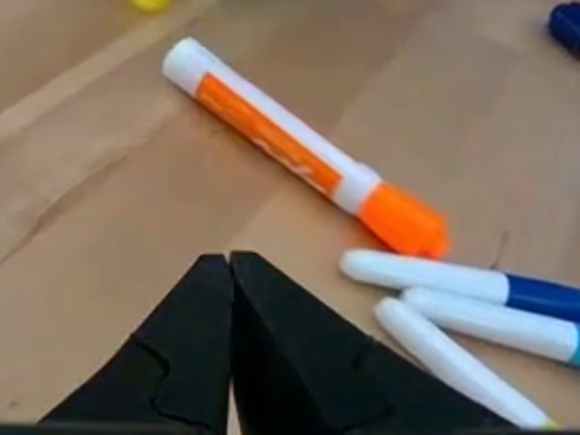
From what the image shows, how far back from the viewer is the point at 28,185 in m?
0.23

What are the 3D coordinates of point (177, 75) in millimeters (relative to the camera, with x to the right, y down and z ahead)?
(-46, -58, 275)

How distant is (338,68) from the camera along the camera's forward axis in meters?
0.33

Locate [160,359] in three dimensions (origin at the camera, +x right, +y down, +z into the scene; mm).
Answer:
(-13, 14, 70)

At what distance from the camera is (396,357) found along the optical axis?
75 mm

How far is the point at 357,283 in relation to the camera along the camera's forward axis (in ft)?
0.80

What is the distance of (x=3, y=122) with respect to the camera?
241mm

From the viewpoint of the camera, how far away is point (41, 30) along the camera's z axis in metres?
0.28

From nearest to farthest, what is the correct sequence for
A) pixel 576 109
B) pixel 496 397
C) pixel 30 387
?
pixel 30 387 < pixel 496 397 < pixel 576 109

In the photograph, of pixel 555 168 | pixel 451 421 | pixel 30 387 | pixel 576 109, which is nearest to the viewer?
pixel 451 421

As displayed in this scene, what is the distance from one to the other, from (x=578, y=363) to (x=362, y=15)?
204 millimetres

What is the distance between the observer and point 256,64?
312 millimetres

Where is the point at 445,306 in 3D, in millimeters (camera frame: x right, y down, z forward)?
(47, 28, 236)

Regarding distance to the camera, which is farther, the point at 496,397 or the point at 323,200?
the point at 323,200

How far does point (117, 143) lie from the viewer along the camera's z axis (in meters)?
0.25

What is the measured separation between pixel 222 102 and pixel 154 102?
2.9 cm

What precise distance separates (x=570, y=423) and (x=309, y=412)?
189 millimetres

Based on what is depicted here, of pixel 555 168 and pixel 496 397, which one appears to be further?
pixel 555 168

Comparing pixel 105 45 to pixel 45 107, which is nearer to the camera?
pixel 45 107

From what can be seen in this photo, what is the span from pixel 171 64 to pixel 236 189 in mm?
63

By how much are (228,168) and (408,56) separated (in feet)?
0.45

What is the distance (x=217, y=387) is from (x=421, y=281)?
180mm

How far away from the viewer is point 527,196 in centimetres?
30.4
